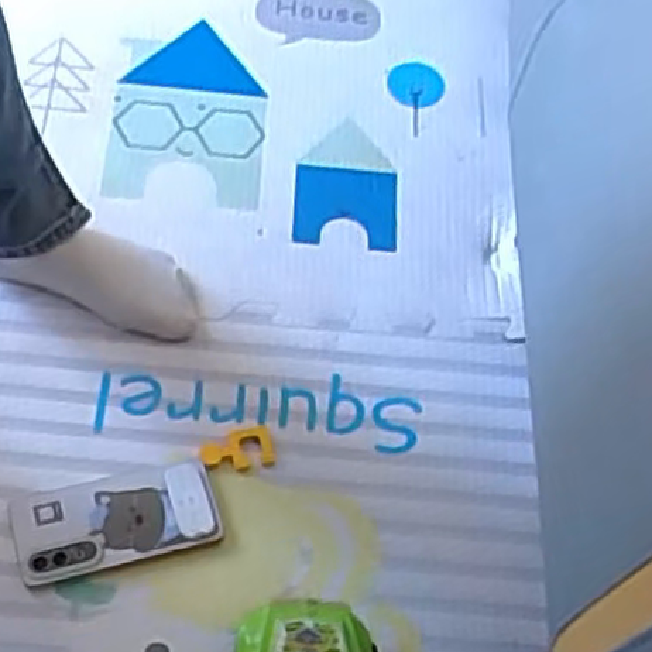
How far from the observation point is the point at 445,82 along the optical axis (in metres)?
1.086

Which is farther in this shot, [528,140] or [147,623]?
[528,140]

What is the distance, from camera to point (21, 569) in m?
0.751

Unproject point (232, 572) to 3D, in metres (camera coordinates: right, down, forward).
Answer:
(-0.075, 0.197, 0.789)

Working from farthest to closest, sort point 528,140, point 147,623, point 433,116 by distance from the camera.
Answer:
point 433,116
point 528,140
point 147,623

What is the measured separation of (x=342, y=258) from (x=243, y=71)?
0.246m

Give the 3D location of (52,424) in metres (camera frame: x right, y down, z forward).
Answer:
(-0.230, 0.082, 0.829)

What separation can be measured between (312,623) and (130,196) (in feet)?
1.558

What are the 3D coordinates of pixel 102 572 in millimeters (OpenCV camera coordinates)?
(-175, 192, 761)

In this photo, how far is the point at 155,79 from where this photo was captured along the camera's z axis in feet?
3.450

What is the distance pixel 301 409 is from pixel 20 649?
1.000 feet

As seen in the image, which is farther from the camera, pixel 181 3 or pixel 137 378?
pixel 181 3

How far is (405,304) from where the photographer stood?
0.933m

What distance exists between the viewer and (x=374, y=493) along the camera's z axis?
0.835 metres

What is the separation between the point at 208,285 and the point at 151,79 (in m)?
0.260

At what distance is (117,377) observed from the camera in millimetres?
858

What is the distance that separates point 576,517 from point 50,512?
40.2 cm

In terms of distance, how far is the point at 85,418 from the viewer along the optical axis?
2.744 ft

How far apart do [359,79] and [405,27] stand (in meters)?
0.091

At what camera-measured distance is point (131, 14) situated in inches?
43.46

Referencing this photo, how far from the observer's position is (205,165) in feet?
3.258

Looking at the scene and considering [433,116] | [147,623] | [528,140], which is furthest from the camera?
[433,116]
